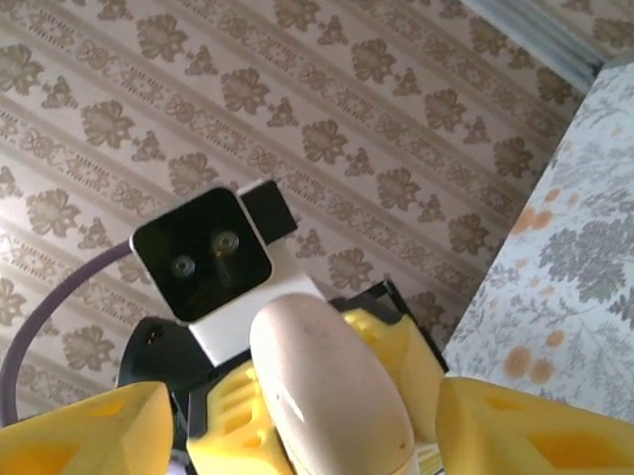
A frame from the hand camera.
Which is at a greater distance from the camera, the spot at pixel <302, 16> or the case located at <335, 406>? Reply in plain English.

I'd go with the spot at pixel <302, 16>.

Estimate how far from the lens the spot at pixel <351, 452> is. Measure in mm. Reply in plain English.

I'd say 92 mm.

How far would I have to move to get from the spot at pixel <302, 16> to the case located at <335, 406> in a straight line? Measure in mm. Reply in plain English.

Best guess: 722 mm.

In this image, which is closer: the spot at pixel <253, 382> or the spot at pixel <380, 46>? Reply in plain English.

That would be the spot at pixel <253, 382>.

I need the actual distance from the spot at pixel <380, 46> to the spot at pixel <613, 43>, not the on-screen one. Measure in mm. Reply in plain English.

The distance is about 345 mm.

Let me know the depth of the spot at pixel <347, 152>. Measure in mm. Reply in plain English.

762 mm from the camera.

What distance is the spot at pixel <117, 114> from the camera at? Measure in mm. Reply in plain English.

Around 687 mm.

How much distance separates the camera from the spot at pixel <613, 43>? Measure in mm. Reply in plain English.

Around 752 mm.

